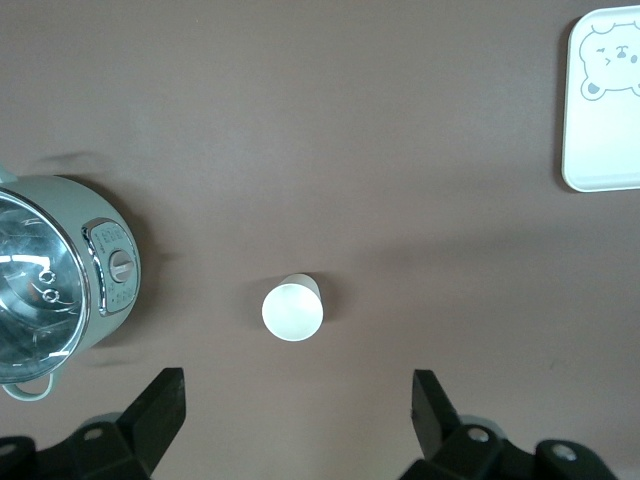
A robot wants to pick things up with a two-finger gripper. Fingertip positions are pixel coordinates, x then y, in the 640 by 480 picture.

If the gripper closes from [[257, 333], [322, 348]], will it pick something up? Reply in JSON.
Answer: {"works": false, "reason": "slips"}

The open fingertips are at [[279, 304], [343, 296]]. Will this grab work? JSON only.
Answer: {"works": false, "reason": "finger_hits_object"}

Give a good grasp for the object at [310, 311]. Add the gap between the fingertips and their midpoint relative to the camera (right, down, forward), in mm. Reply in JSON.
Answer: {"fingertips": [[263, 293], [327, 314]], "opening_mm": 90, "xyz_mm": [-37, 79, 516]}

